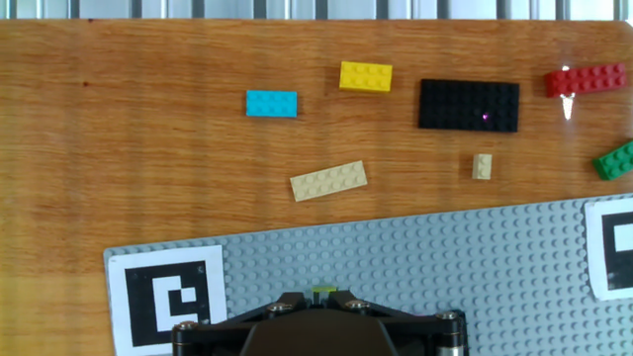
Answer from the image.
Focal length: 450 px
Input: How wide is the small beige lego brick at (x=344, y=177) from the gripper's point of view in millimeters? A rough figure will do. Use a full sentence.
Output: The estimated width of the small beige lego brick at (x=344, y=177) is 16 mm.
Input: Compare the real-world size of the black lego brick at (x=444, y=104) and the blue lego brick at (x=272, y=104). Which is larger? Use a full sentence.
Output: When the black lego brick at (x=444, y=104) is compared to the blue lego brick at (x=272, y=104), the one with the greater longest dimension is the black lego brick.
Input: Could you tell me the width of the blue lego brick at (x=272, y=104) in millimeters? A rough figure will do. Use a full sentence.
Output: In reality, the blue lego brick at (x=272, y=104) is 16 mm wide.
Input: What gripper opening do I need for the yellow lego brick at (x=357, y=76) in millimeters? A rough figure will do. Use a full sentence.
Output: A gripper closing on the yellow lego brick at (x=357, y=76) needs an opening of about 17 mm.
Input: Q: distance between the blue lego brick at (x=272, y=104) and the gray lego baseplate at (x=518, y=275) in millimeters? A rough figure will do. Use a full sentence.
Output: The blue lego brick at (x=272, y=104) and the gray lego baseplate at (x=518, y=275) sit about 197 mm from each other.
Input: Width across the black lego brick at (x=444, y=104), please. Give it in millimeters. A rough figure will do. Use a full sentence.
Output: To grasp the black lego brick at (x=444, y=104), the gripper must open about 31 mm.
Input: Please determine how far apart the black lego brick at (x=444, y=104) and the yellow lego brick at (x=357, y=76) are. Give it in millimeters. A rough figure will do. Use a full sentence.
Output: The real-world distance between the black lego brick at (x=444, y=104) and the yellow lego brick at (x=357, y=76) is approximately 60 mm.
